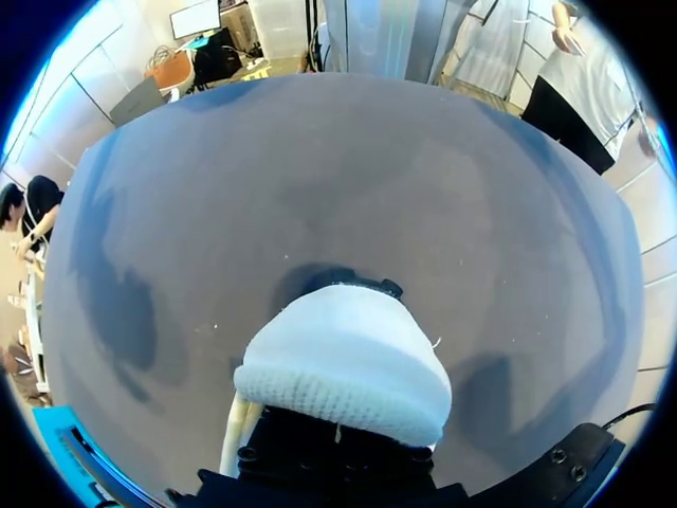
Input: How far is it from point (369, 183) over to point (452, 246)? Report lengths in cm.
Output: Around 8.1cm
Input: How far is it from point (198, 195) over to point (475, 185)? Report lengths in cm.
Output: Around 25.6cm
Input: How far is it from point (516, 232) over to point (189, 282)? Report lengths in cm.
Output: Around 28.7cm
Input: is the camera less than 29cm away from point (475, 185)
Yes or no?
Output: Yes
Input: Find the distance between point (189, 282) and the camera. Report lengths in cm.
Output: Around 15.4cm
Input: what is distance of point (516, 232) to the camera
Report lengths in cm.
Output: Around 15.4cm
